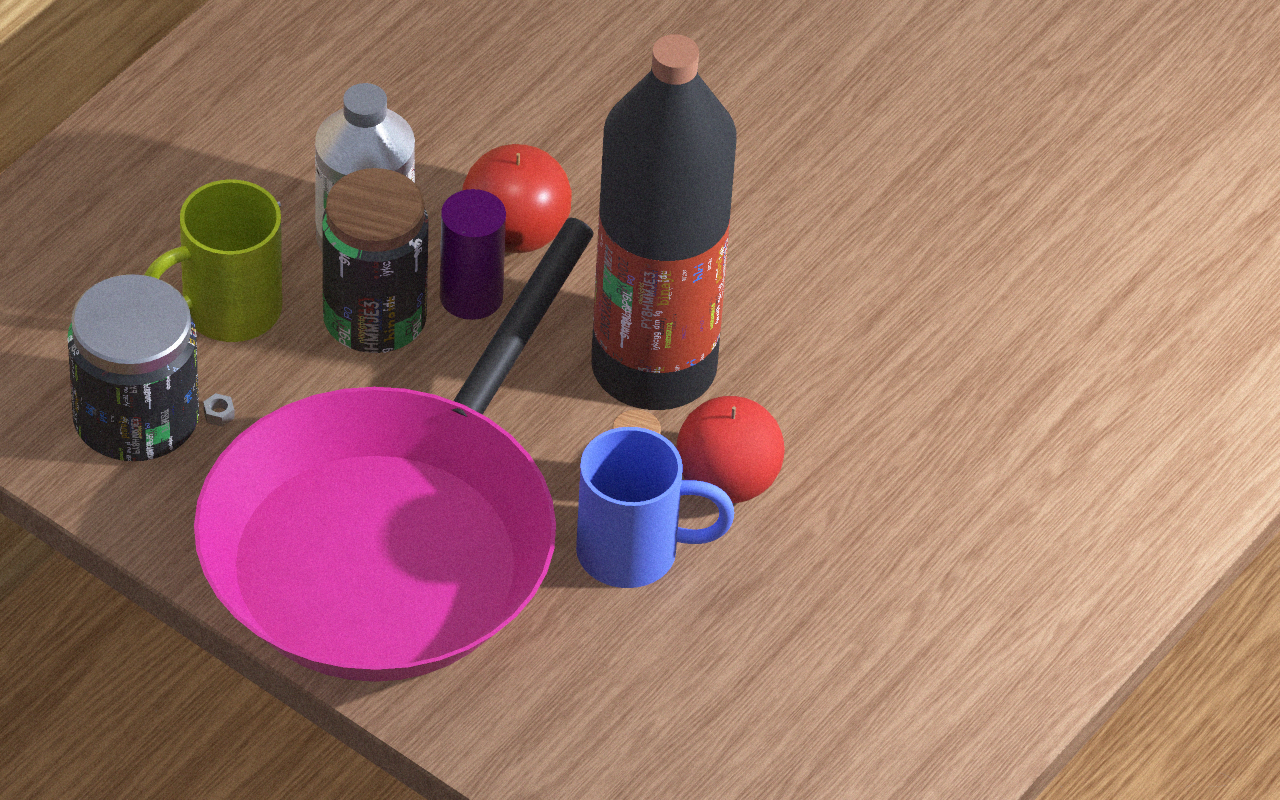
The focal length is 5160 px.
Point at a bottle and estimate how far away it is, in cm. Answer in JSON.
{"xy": [663, 234], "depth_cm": 342.0}
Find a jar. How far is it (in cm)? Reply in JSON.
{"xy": [375, 260], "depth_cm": 350.0}
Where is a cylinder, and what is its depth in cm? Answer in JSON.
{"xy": [472, 254], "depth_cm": 355.2}
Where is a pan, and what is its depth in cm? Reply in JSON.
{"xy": [386, 514], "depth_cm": 348.4}
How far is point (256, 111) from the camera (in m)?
3.723
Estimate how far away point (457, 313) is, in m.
3.603
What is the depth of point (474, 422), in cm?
349.2
